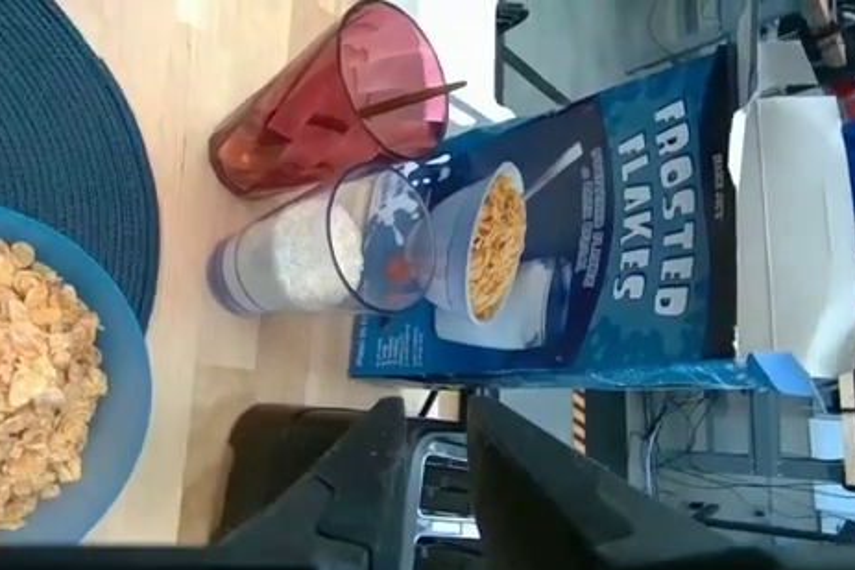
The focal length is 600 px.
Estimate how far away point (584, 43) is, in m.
2.566
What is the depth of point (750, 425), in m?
3.298
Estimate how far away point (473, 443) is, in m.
0.104
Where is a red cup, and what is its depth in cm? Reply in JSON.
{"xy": [307, 130], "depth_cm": 35.5}
